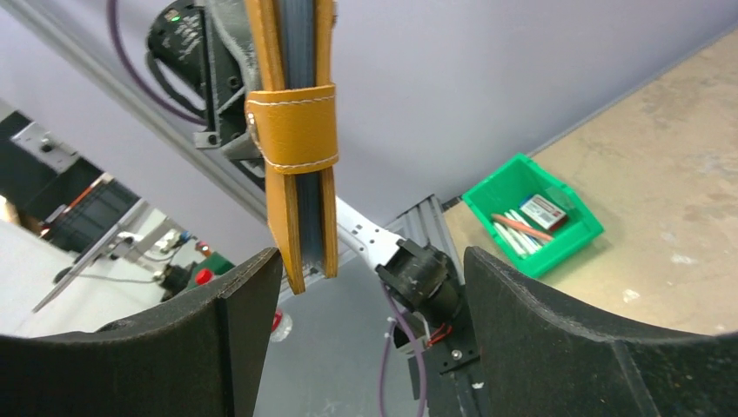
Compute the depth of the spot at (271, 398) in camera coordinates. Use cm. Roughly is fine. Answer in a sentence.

In camera coordinates, the spot at (271, 398) has a depth of 72 centimetres.

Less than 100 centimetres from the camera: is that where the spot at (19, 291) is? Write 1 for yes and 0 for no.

0

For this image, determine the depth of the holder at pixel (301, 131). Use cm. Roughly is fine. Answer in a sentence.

The distance between the lens and the holder at pixel (301, 131) is 10 centimetres.

